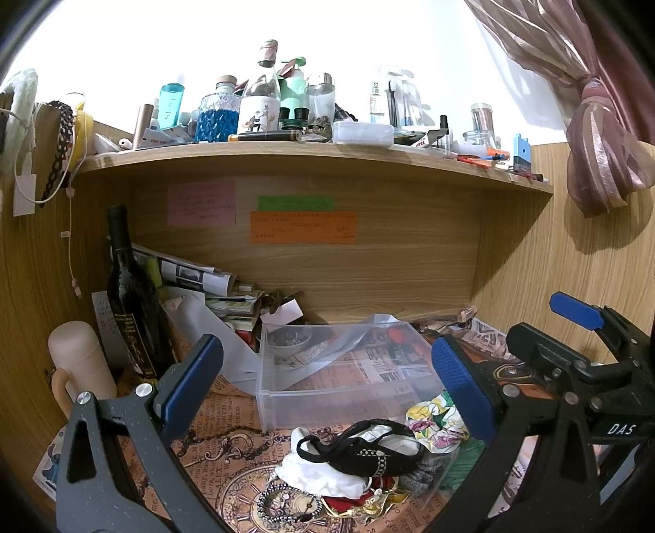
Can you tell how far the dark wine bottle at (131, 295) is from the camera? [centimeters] 23.9
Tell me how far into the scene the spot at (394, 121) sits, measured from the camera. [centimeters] 40.9
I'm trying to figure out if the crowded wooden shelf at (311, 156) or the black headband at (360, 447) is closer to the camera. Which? black headband
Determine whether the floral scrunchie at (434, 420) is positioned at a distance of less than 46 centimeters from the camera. yes
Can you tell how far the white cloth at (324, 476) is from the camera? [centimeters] 16.5
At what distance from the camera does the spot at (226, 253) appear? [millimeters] 468
